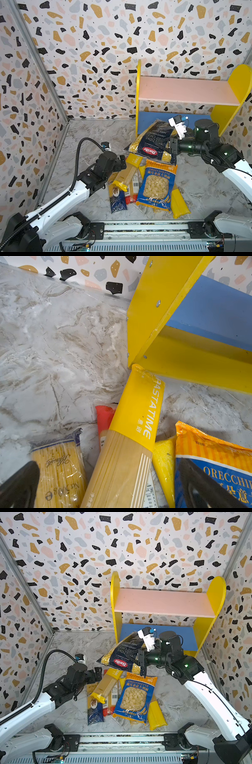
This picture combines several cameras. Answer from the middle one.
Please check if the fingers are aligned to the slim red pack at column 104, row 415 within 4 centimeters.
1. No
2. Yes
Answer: 1
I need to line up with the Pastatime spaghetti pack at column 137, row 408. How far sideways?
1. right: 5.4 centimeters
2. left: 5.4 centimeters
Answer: 1
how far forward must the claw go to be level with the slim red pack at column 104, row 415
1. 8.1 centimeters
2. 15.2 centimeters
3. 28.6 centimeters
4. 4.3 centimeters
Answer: 2
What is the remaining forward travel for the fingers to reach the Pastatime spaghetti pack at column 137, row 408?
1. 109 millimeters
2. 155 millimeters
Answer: 2
